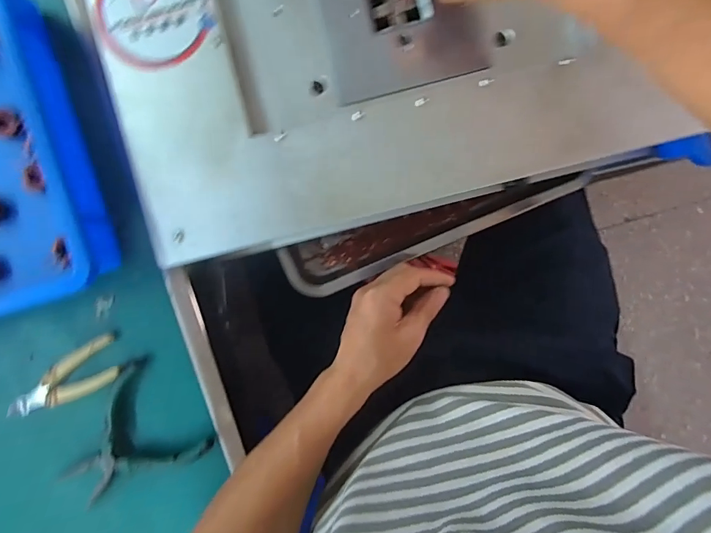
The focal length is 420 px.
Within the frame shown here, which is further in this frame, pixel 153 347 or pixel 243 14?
pixel 153 347

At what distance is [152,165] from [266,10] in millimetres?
166

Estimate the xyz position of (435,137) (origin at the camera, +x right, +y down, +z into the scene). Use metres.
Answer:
(0.068, -0.110, 0.360)

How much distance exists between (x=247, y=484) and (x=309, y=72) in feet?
1.202

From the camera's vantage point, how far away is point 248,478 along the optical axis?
14.74 inches

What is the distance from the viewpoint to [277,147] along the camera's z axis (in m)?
0.365

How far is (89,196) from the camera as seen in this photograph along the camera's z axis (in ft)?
1.213

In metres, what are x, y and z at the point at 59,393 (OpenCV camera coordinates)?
(-0.285, 0.123, 0.408)

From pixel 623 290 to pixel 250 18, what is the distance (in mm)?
1104

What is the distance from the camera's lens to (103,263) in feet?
1.181

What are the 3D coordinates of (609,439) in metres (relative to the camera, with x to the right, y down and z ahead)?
(0.178, 0.122, 0.297)

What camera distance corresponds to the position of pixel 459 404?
381mm

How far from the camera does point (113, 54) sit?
1.182 ft

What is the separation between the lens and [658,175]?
41.34 inches

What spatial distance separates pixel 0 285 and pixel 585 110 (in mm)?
558

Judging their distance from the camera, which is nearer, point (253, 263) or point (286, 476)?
point (286, 476)

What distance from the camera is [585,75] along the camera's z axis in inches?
13.99

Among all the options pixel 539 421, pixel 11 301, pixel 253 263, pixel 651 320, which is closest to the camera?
pixel 539 421

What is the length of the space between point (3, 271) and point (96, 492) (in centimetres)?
23.1

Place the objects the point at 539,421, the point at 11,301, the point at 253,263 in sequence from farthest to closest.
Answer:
the point at 253,263, the point at 11,301, the point at 539,421

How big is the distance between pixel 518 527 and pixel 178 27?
45.2cm

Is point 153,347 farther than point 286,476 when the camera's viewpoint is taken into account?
Yes

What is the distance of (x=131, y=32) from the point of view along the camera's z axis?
0.359 m
